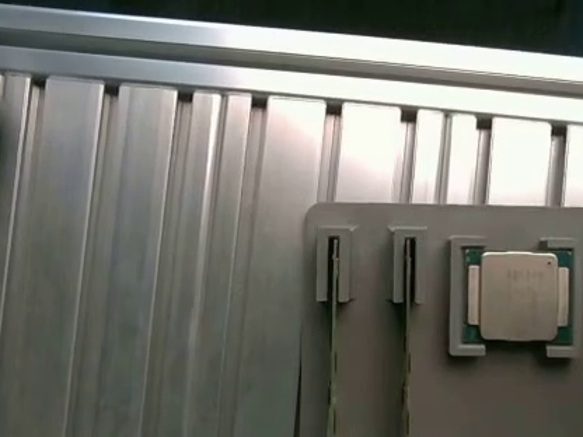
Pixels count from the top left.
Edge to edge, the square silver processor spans 38 millimetres.
